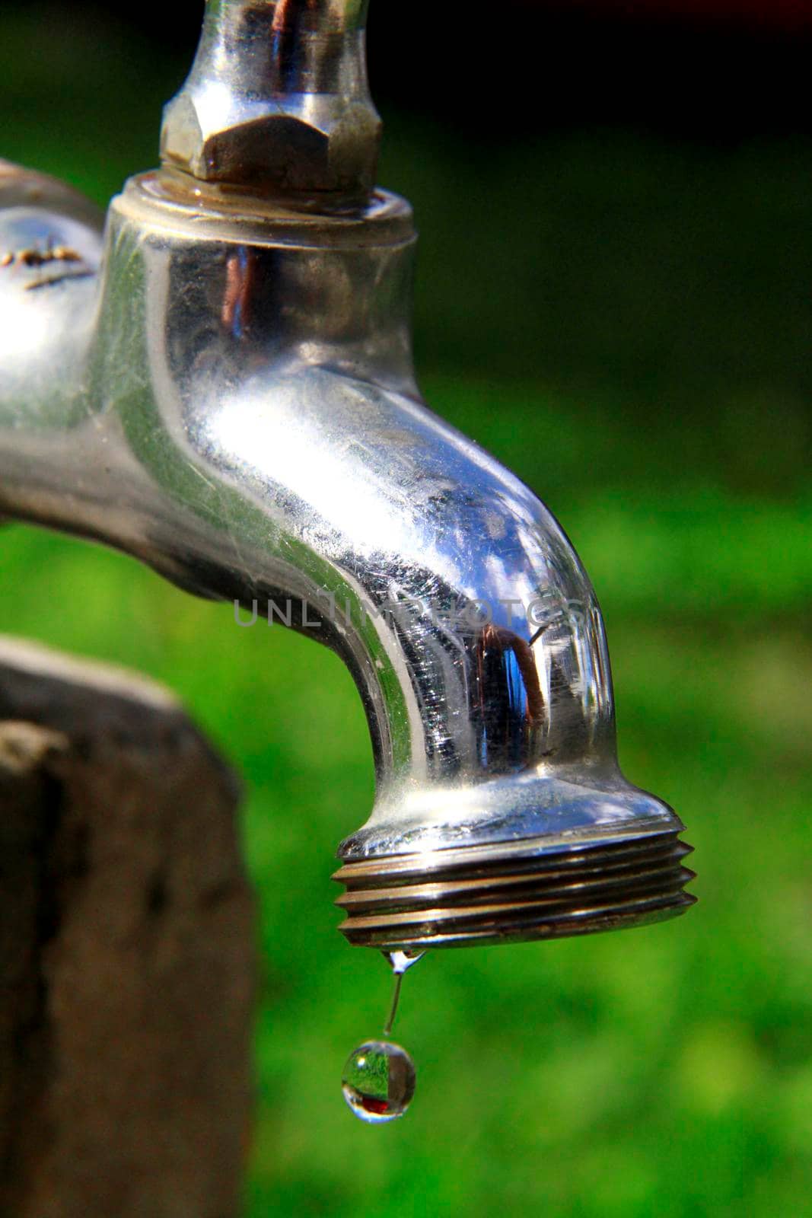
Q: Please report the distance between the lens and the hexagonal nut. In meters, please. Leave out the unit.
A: 0.185
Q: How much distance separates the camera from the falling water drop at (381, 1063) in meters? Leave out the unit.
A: 0.197
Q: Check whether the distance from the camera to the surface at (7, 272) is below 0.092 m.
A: no
